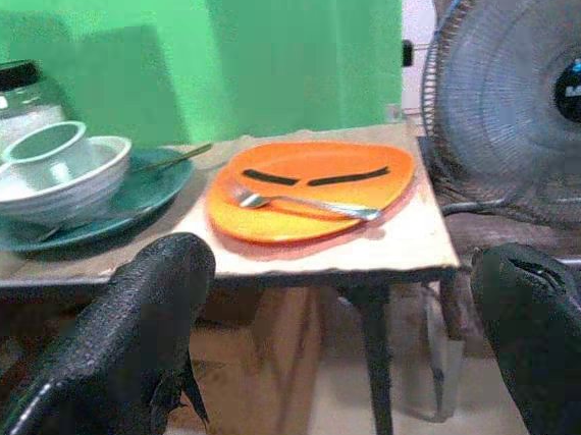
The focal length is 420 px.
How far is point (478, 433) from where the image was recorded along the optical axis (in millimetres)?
821

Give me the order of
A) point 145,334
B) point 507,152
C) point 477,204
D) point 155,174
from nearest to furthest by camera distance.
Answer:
point 145,334 → point 155,174 → point 507,152 → point 477,204

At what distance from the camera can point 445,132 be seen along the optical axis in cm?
67.4

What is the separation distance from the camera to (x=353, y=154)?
49.7 cm

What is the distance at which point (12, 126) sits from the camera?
0.557 metres

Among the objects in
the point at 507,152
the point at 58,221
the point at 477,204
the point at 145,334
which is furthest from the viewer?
the point at 477,204

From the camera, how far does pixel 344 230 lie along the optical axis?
36.8cm

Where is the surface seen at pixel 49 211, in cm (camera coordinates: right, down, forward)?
(-22.4, -0.6, 39.2)

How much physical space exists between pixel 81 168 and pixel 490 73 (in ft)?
1.831

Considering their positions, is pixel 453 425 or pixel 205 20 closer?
pixel 205 20

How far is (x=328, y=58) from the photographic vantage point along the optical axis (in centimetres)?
55.5

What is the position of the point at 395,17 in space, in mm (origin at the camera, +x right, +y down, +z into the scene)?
(134, -253, 519)

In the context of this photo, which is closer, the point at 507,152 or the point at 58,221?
the point at 58,221

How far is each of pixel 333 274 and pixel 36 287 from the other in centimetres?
26.4

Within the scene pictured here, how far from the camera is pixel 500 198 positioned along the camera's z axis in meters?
0.798

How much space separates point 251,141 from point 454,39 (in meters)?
0.342

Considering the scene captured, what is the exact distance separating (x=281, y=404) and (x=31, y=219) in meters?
0.506

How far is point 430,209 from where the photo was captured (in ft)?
1.244

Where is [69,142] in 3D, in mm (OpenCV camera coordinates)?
(-216, -74, 413)

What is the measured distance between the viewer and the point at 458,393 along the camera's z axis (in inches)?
35.23

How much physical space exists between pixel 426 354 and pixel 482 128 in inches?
23.30

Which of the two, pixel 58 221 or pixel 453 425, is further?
pixel 453 425

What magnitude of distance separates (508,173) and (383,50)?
334mm
